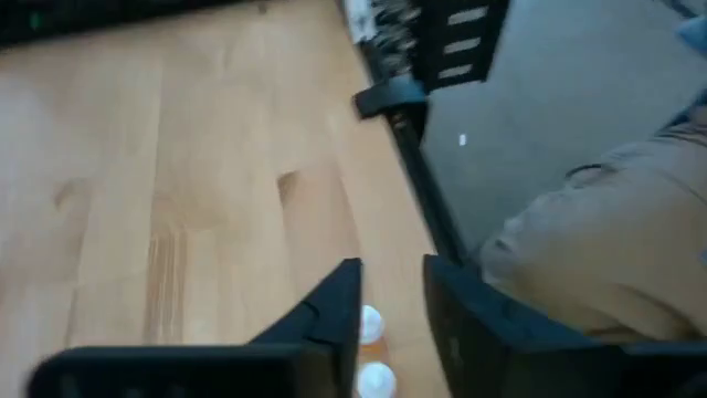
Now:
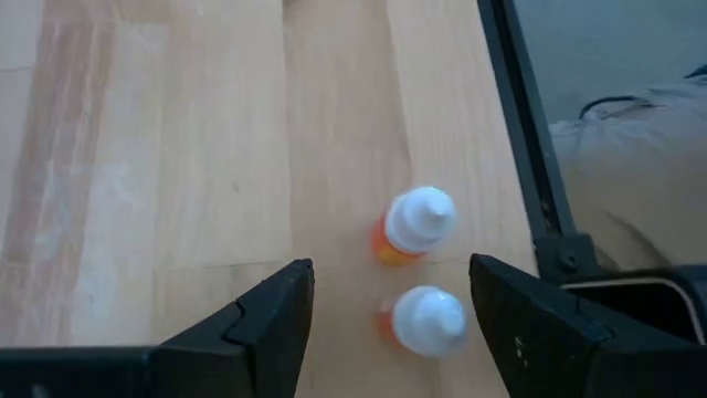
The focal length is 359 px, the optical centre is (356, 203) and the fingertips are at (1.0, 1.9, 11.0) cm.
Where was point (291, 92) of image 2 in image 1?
[291, 252]
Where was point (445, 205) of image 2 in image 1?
[375, 315]
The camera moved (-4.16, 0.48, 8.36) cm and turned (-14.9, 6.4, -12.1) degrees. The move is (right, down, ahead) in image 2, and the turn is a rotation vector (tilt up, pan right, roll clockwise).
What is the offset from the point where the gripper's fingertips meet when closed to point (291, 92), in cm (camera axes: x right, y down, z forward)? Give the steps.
In image 1: (291, 252)
Lens distortion: small
Corrected for the turn = (291, 252) rotated by (14.9, -6.4, 12.1) degrees = (249, 139)
Disparity in y = 139 - 92 = 47 px
Pixels from centre = 139 - 203 = -64 px
Depth = (focal length · move down - pixels from centre · move ahead) / disparity = (359 · 0.48 - (-64) · 8.36) / 47 = (172.32 - (-535.04)) / 47 = 707.36 / 47 = 15.1 cm
Right of the camera = (x - centre x) · depth / focal length = (291 - 356) · 15.1 / 359 = -2.7 cm
Down from the camera = (y - centre y) · depth / focal length = (92 - 203) · 15.1 / 359 = -4.7 cm
From the fingertips = (right, down, depth) - fingertips = (-2.7, -4.7, 15.1) - (1.0, 1.9, 11.0) = (-3.7, -6.6, 4.1) cm
Is that point where the fingertips would close? no
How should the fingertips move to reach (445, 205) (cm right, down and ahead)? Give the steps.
In image 1: (375, 315)
Lens distortion: small
Corrected for the turn = (375, 315) rotated by (14.9, -6.4, 12.1) degrees = (322, 216)
Disparity in x = 322 - 445 = -123 px
Pixels from centre = 322 - 356 = -34 px
Depth = (focal length · move right - pixels from centre · move ahead) / disparity = (359 · (-4.16) - (-34) · 8.36) / (-123) = (-1493.44 - (-284.24)) / (-123) = -1209.2 / (-123) = 9.8 cm
Right of the camera = (x - centre x) · depth / focal length = (445 - 356) · 9.8 / 359 = 2.4 cm
Down from the camera = (y - centre y) · depth / focal length = (205 - 203) · 9.8 / 359 = 0.1 cm
From the fingertips = (right, down, depth) - fingertips = (2.4, 0.1, 9.8) - (1.0, 1.9, 11.0) = (1.4, -1.8, -1.2) cm
Is that point where the fingertips would close? no
